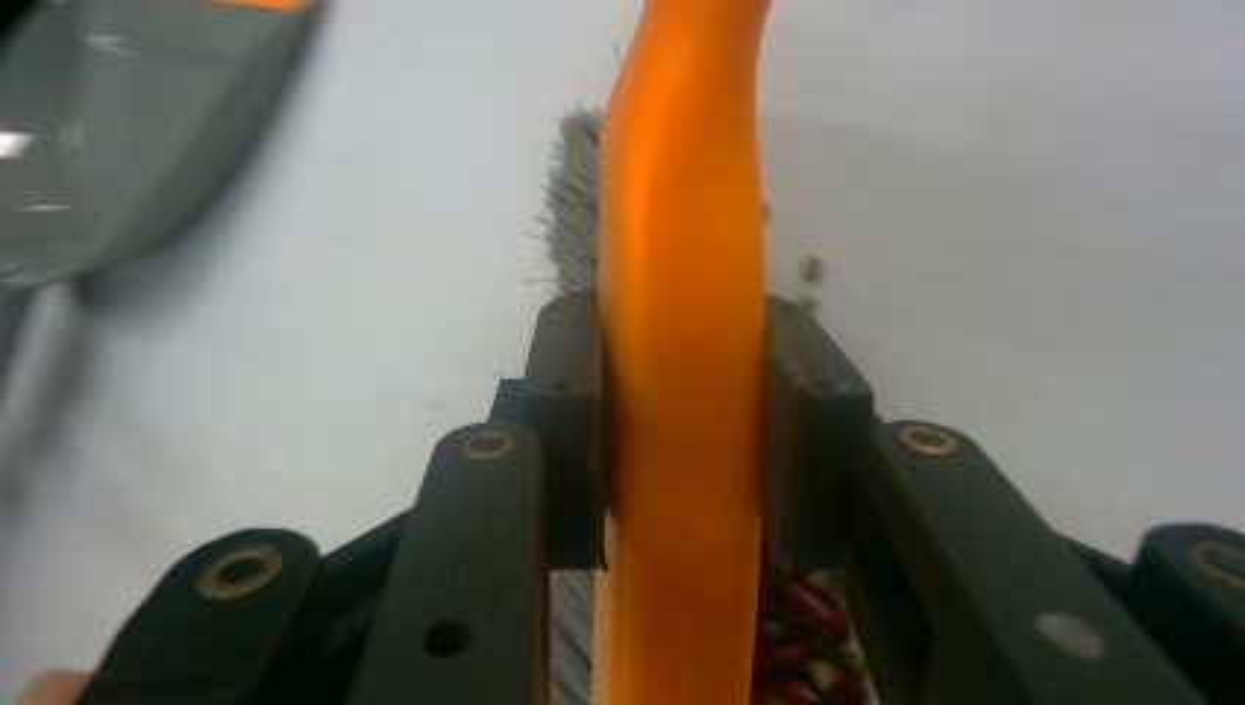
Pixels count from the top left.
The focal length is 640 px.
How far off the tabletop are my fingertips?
39 mm
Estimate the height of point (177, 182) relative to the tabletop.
22 mm
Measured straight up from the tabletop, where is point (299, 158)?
0 mm
